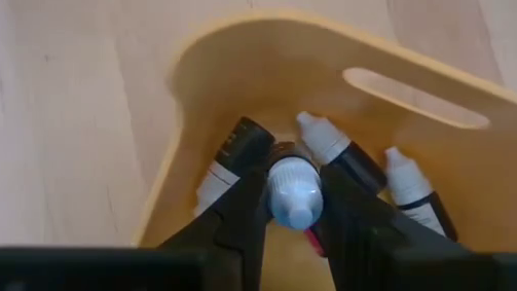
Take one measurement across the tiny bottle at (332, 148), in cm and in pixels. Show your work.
Actual span ≈ 5.0 cm
Opposite edges: (297, 119), (381, 189)
Apparent span = √((381 - 297)² + (189 - 119)²) = 109 px
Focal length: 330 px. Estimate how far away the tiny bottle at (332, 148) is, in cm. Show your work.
Depth = focal length × actual span / apparent span = 330 × 5.0 / 109 = 15.1 cm
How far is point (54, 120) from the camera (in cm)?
16.4
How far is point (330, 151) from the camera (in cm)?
14.8
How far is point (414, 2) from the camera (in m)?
0.178
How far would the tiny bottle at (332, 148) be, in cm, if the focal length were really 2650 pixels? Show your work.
Depth = focal length × actual span / apparent span = 2650 × 5.0 / 109 = 121.6 cm
